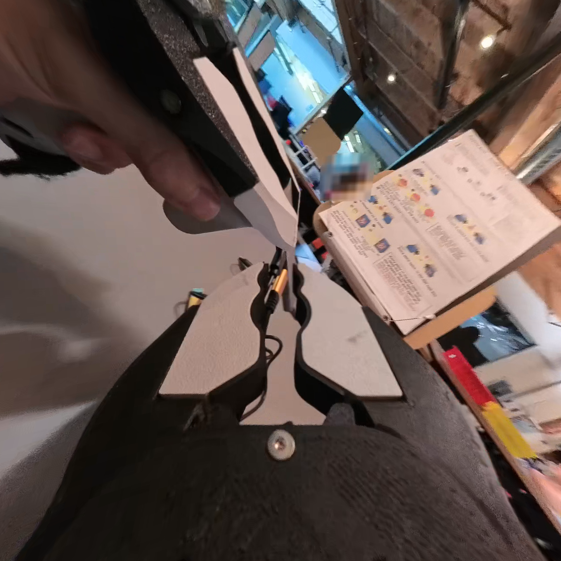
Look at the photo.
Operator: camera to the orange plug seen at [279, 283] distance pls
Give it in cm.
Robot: 14.2 cm
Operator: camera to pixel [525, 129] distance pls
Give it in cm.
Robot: 281.3 cm
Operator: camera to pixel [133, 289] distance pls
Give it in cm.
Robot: 18.9 cm
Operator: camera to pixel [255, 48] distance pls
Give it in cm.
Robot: 245.4 cm
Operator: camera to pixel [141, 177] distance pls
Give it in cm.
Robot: 28.1 cm
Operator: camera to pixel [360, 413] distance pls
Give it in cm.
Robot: 6.3 cm
